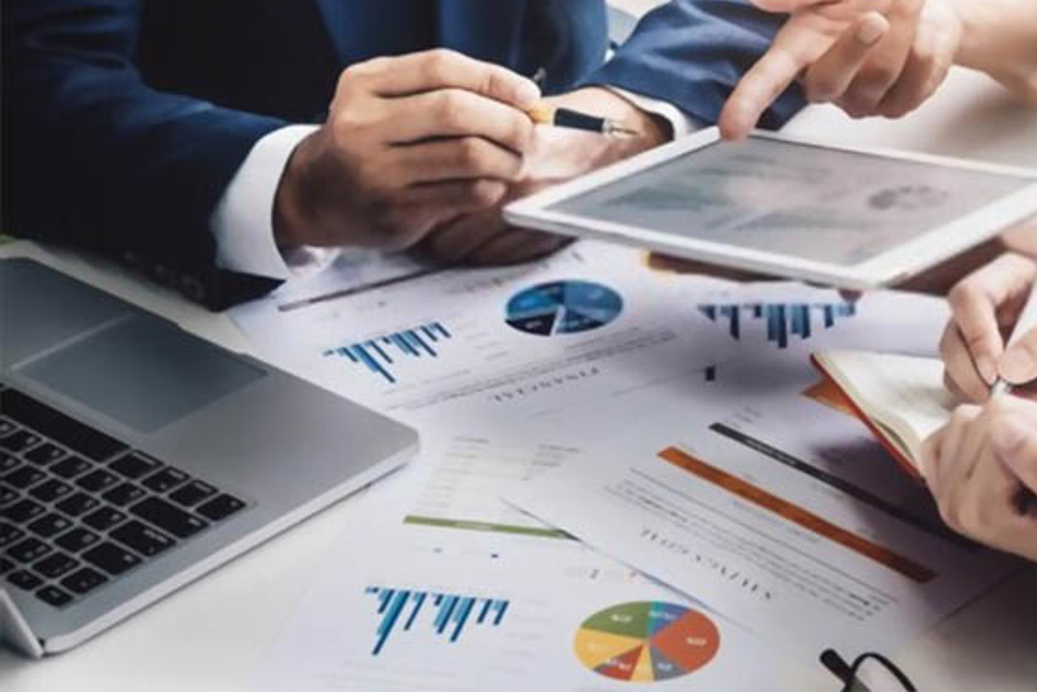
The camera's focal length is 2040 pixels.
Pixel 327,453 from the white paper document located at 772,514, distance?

0.19 m

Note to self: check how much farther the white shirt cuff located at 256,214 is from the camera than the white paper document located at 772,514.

0.18 m

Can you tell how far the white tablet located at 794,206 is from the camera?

0.89 m

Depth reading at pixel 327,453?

0.86 m

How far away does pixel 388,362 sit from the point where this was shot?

0.95 m

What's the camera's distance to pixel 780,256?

0.83 m

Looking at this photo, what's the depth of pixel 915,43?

1.09 m

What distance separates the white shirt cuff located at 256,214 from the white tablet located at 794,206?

0.28 m

